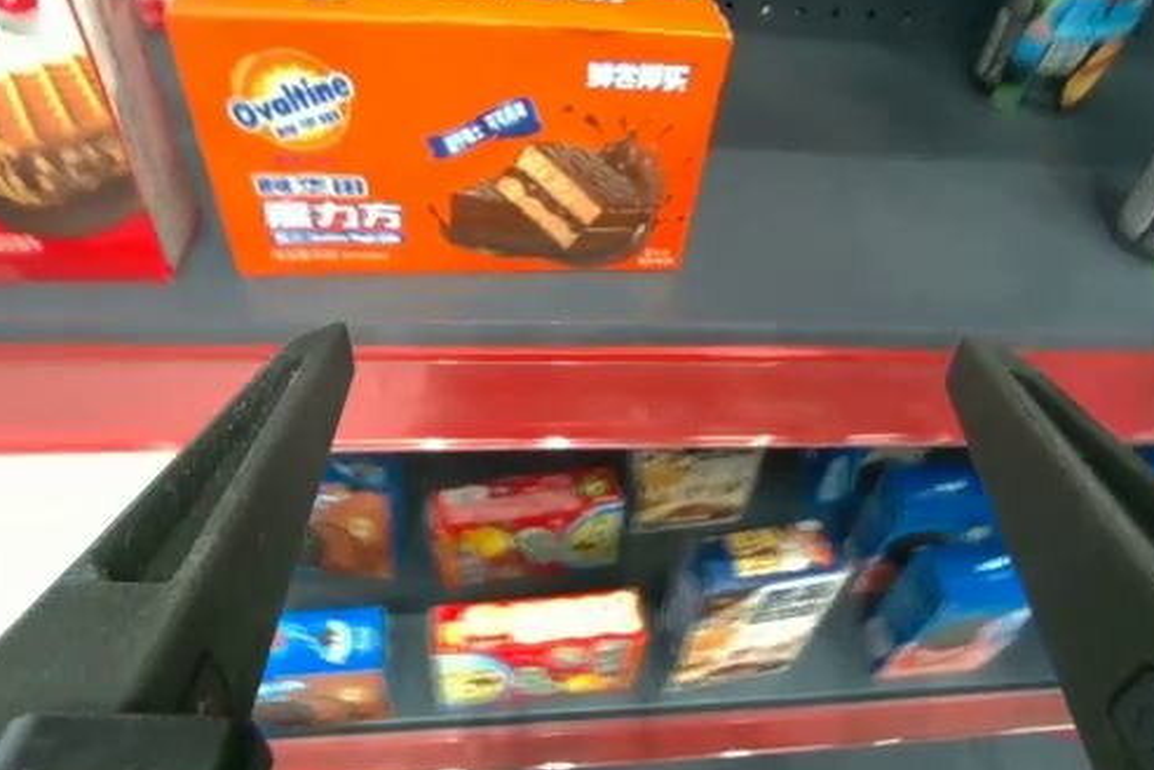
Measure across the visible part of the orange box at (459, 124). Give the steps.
Real size: about 16.5 cm
Endpoints: (192, 121), (710, 127)
Size in pixels = sqrt((710 - 192)^2 + (127 - 121)^2) = 518 px
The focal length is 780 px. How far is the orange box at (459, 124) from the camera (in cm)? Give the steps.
Depth = focal length * real size / size in pixels = 780 * 16.5 / 518 = 24.8 cm
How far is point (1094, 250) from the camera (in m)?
0.37
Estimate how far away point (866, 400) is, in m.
0.30
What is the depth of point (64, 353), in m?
0.26
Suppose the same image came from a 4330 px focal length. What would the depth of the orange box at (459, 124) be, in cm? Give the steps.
Depth = focal length * real size / size in pixels = 4330 * 16.5 / 518 = 137.9 cm
